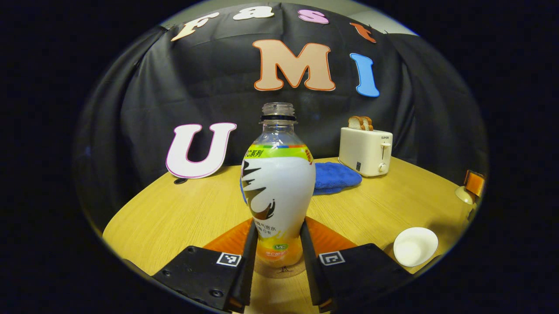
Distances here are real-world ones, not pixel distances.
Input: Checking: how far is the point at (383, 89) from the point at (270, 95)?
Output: 0.630 meters
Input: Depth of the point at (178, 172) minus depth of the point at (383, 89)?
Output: -0.115 meters
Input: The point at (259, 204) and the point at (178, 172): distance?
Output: 0.454 meters
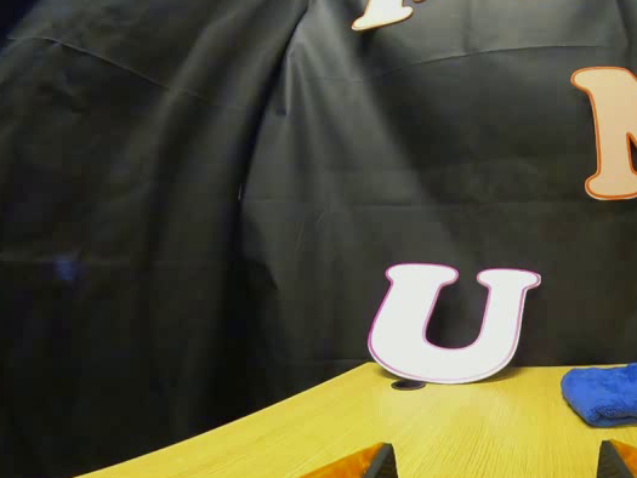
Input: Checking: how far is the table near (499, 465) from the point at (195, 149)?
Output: 0.839 meters
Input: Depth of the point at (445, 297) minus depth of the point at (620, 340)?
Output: 0.210 meters
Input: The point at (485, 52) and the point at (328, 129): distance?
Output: 0.413 meters
